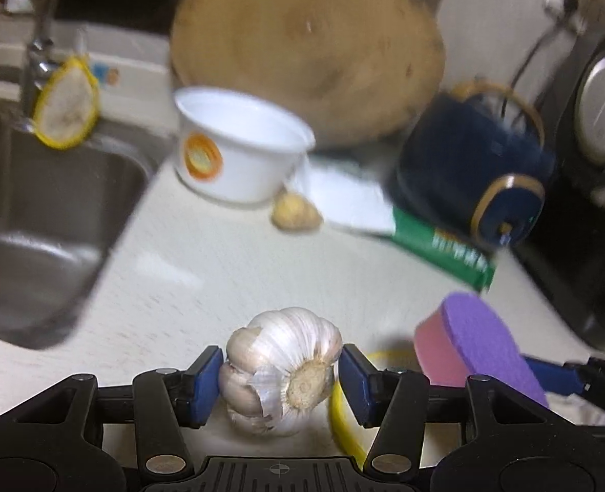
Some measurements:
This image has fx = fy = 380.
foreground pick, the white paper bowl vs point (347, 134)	the white paper bowl
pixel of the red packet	not in view
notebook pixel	no notebook visible
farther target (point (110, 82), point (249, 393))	point (110, 82)
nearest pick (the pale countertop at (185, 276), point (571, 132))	the pale countertop at (185, 276)
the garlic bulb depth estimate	128 millimetres
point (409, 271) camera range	404 millimetres
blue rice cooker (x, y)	(477, 168)
